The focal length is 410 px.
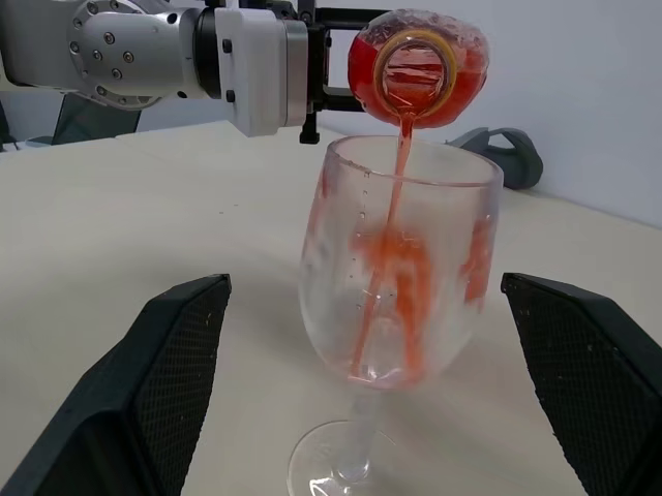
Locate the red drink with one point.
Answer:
(402, 157)

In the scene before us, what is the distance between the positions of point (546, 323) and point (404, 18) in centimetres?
13.1

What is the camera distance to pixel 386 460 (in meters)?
0.231

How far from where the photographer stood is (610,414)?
0.065 meters

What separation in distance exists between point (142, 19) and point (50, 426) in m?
0.221

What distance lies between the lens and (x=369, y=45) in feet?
0.539

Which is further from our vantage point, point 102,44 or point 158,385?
point 102,44

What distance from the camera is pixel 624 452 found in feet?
0.205

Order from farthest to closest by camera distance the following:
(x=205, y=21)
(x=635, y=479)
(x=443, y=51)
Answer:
1. (x=205, y=21)
2. (x=443, y=51)
3. (x=635, y=479)

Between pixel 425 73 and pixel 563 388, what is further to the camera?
pixel 425 73

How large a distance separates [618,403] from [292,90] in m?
0.177

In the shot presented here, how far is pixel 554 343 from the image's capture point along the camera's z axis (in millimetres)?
81

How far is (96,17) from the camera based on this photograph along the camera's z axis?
21.3 centimetres

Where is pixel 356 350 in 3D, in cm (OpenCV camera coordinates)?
(1.2, 4.0, 15.8)

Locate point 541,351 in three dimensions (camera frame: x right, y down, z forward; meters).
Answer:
(0.047, 0.022, 0.086)

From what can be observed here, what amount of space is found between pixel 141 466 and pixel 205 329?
2.9 cm

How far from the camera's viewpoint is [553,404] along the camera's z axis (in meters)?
0.081

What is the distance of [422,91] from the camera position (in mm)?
163
